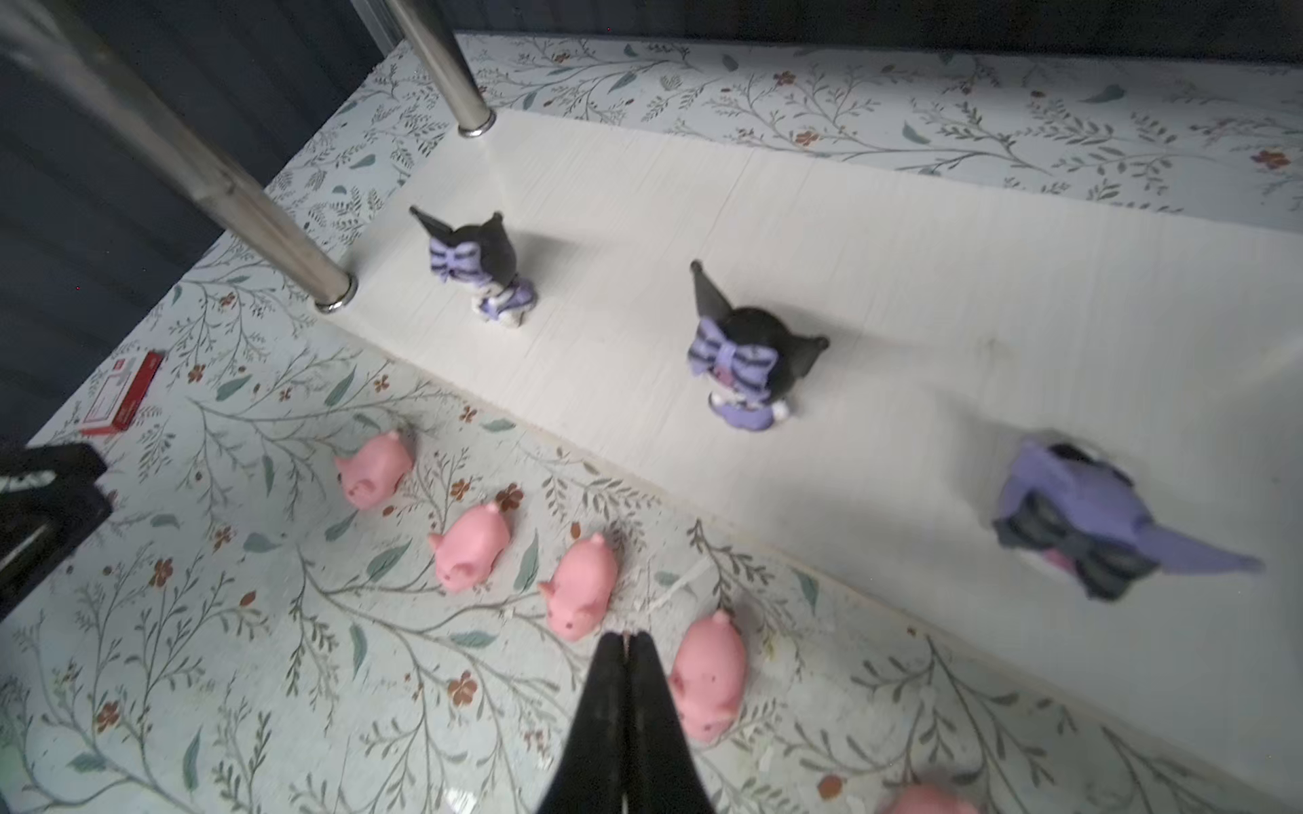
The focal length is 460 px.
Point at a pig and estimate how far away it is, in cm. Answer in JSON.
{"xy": [577, 591], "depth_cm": 22.4}
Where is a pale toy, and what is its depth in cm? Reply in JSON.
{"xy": [468, 549], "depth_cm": 24.6}
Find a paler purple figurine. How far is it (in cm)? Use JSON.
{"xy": [1069, 513], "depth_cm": 12.7}
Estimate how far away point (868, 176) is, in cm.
24.2
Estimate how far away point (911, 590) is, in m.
0.159
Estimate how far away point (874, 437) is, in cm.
18.4
